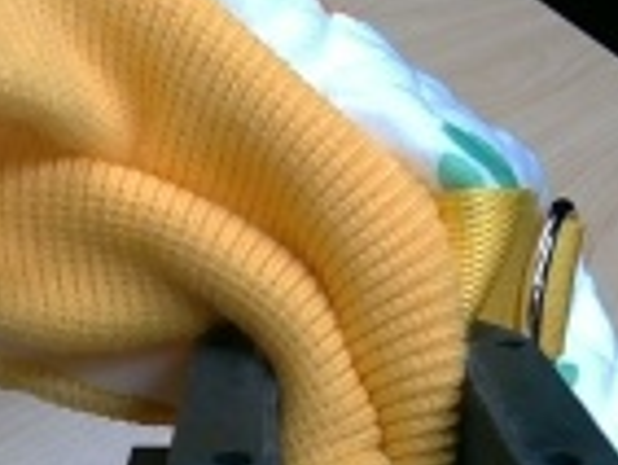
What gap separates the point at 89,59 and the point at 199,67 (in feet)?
0.033

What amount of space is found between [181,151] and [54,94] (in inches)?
0.52

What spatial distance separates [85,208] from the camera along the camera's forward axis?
3.59 inches

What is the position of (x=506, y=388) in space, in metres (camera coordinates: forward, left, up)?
(0.089, -0.018, -0.015)

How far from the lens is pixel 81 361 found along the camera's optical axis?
3.91 inches

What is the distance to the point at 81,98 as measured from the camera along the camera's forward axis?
0.089 m

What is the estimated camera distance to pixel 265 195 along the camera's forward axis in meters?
0.092

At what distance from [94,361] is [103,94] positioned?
2.8cm

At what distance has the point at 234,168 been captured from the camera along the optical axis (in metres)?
0.092

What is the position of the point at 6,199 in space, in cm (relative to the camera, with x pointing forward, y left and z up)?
(9.1, 2.9, 0.3)

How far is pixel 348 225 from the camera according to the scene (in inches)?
3.53

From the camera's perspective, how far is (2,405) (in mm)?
264

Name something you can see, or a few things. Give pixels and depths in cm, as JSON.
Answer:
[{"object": "yellow ribbed hem", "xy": [59, 103], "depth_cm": 8.7}]

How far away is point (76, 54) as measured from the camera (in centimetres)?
8.8
